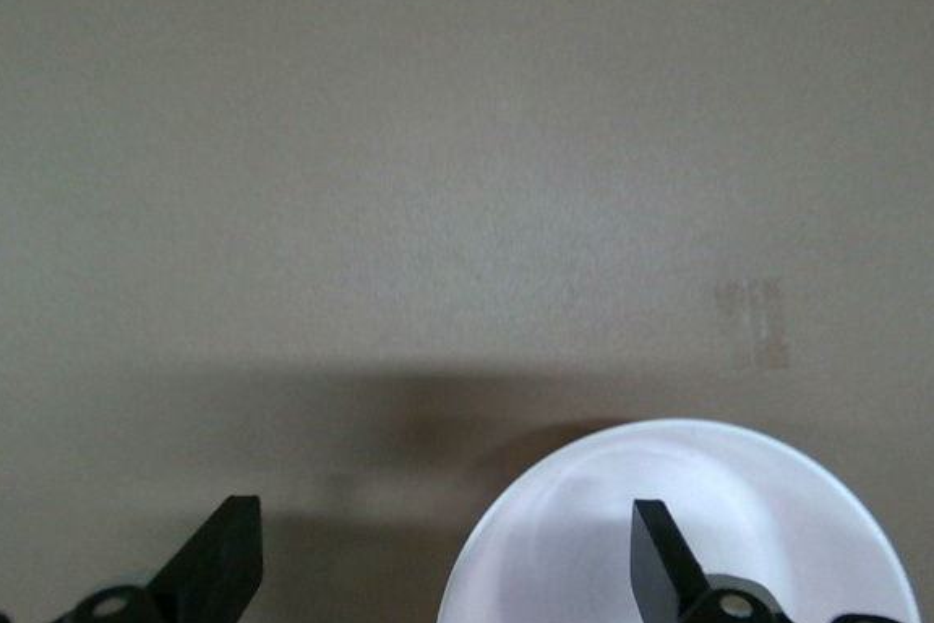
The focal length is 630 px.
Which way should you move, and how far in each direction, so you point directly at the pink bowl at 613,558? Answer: Roughly 49 millimetres right and 27 millimetres down.
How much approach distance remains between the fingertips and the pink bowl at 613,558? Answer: The pink bowl at 613,558: 25 millimetres.
